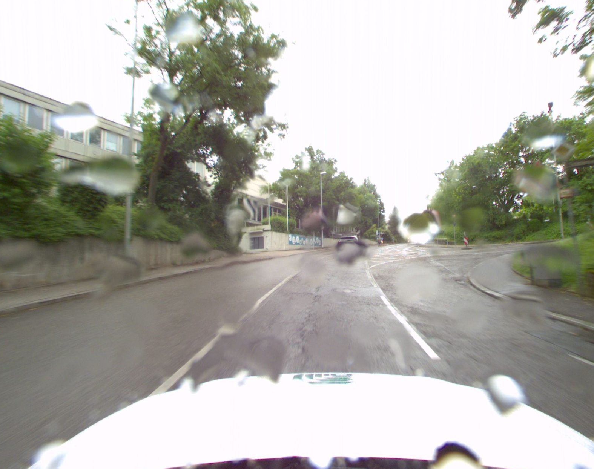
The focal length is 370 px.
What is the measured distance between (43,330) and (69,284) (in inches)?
240

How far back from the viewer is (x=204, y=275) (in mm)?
15081

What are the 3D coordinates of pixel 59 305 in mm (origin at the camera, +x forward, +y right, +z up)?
(8634, -5366, -1587)

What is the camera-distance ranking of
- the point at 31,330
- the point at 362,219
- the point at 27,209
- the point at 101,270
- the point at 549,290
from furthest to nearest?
the point at 362,219 > the point at 101,270 > the point at 27,209 > the point at 549,290 > the point at 31,330

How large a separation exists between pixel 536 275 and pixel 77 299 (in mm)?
12261

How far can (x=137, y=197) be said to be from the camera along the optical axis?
2328cm

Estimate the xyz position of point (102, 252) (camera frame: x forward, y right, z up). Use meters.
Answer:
(13.94, -7.14, -0.63)

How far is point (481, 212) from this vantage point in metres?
39.6

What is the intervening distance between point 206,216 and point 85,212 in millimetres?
10542

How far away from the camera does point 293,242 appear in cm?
5032

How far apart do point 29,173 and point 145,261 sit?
6742 mm

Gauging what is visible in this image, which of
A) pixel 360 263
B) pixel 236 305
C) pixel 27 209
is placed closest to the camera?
pixel 236 305

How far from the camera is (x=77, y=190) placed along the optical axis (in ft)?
43.5

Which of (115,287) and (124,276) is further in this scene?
(124,276)

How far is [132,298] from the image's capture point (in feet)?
31.2

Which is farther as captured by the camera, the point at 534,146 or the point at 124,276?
the point at 534,146

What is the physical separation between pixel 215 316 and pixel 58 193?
32.1 feet

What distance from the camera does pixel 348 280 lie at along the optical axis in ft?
42.6

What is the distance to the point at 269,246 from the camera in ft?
150

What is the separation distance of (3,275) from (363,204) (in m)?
70.9

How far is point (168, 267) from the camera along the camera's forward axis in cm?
1856

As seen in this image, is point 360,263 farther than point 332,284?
Yes

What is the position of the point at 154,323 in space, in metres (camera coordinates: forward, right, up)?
(6.79, -2.57, -1.59)
